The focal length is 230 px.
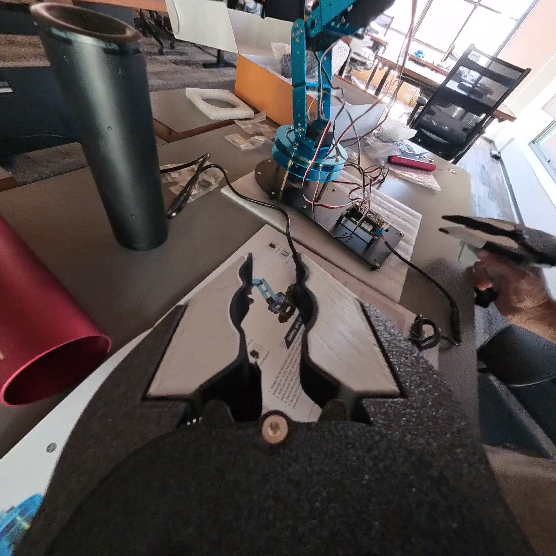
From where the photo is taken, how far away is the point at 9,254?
175 mm

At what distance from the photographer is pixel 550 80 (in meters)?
4.040

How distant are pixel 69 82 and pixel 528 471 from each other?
510 millimetres

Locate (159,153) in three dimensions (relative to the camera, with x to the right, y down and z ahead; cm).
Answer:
(-19.7, -20.7, 38.8)

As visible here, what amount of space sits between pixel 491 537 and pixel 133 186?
10.48 inches

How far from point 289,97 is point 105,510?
676mm

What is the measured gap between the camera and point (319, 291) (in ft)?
0.332

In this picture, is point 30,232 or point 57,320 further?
point 30,232

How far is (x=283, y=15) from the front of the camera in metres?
1.891

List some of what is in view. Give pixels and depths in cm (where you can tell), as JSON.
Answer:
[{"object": "printed sheet", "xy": [210, 276]}, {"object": "black cable plug", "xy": [456, 325]}, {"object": "blue robot arm kit", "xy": [309, 150]}, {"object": "open orange-and-white box", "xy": [261, 81], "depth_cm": 56.4}, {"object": "upright black tube", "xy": [105, 135], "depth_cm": 17.2}, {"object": "white foam ring", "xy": [219, 103]}]

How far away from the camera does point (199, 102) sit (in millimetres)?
513

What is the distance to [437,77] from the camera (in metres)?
2.096

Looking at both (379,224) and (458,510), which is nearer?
(458,510)

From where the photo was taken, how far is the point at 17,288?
0.158 metres

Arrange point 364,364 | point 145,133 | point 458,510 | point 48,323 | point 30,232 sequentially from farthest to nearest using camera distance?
point 30,232
point 145,133
point 48,323
point 364,364
point 458,510

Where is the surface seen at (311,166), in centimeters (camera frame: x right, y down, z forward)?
(4.7, -15.5, 32.4)

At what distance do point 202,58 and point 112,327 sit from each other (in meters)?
4.115

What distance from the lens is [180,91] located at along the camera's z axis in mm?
555
